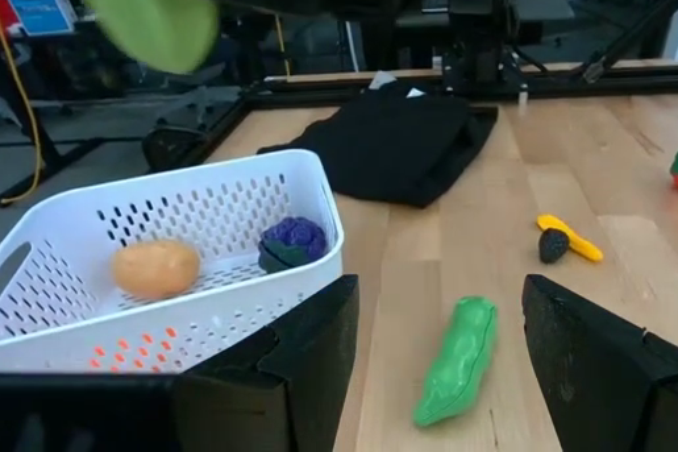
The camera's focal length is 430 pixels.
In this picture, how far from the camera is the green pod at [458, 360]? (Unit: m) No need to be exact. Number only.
0.23
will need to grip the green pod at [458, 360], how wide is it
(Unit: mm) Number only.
28
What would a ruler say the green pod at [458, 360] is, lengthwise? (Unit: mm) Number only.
79
